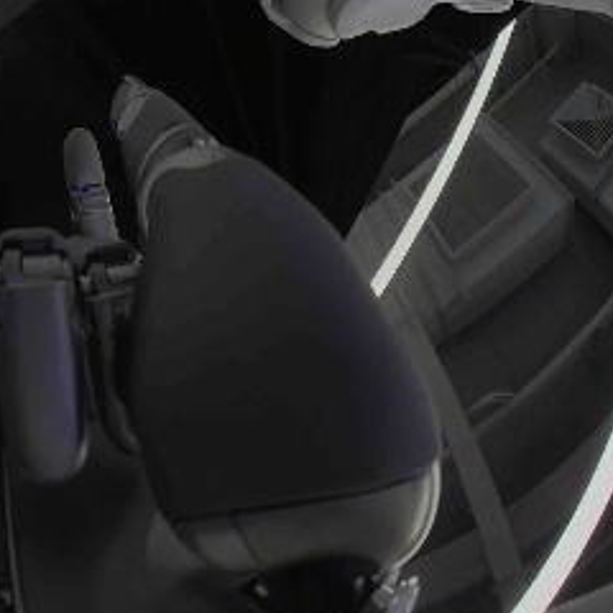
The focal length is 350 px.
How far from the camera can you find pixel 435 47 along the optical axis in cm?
118.6

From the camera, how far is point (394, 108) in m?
1.21

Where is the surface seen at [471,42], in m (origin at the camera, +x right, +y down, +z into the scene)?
(0.783, -0.822, 1.278)

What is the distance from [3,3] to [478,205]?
2.63 m

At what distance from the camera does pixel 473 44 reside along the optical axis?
129.6 centimetres

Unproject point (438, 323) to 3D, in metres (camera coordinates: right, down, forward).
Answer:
(0.862, 0.112, 2.288)

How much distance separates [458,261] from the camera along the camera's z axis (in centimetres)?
226.8

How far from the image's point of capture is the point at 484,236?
225.3 cm

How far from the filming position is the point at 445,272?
7.467 ft

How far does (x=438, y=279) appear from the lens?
2.28 meters

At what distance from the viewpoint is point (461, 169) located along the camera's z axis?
8.002 ft

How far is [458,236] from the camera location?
2313mm

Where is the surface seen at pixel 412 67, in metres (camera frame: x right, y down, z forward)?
(0.449, -0.677, 1.188)
